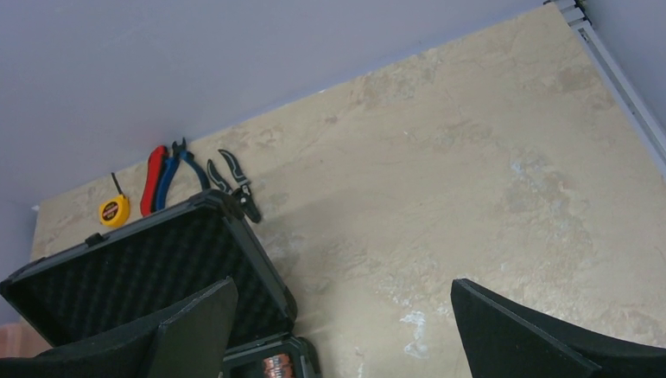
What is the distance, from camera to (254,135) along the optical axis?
0.709 m

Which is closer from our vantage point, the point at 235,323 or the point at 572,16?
the point at 235,323

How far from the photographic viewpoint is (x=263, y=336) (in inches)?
19.74

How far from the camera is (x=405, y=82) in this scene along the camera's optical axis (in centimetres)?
63.1

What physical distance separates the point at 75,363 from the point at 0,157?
88.4cm

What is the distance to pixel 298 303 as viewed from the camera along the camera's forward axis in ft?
1.840

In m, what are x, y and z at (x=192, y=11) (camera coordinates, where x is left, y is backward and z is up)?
(0.194, -0.525, 0.245)

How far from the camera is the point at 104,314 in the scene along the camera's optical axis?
0.526 metres

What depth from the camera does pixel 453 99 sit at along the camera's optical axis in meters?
0.587

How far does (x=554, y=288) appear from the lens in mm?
447

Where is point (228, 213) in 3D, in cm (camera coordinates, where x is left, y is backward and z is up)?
(12.0, -43.8, -2.8)

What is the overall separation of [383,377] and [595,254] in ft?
1.012

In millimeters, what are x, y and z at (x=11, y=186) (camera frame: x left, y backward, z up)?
(669, -803, 5)

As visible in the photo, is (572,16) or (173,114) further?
(173,114)

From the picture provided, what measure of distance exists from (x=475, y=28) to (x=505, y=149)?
8.99 inches

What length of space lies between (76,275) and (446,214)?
501 millimetres

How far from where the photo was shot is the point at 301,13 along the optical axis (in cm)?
55.3

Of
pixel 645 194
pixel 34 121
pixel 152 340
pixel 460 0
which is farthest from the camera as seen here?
pixel 34 121

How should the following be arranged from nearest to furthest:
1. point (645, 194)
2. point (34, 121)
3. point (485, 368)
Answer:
point (485, 368) → point (645, 194) → point (34, 121)

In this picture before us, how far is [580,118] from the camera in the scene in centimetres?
50.7

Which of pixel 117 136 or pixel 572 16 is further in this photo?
pixel 117 136

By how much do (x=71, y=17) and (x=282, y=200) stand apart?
381mm

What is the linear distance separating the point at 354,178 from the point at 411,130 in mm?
119
